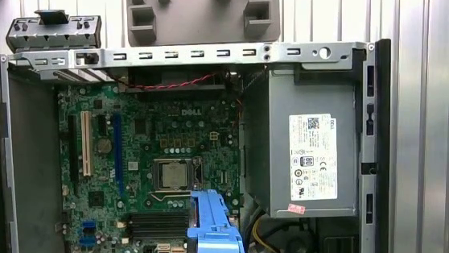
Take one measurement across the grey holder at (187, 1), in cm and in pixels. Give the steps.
Real size ≈ 20.2 cm
Edges: (127, 2), (277, 0)
Size in pixels = √((277 - 127)² + (2 - 0)²) = 150 px
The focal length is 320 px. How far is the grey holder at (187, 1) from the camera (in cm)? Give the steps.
Depth = focal length × real size / size in pixels = 320 × 20.2 / 150 = 43.1 cm
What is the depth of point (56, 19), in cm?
31.0
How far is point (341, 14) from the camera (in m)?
0.431
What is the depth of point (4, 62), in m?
0.278
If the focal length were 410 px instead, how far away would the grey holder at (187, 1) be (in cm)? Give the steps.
Depth = focal length × real size / size in pixels = 410 × 20.2 / 150 = 55.2 cm
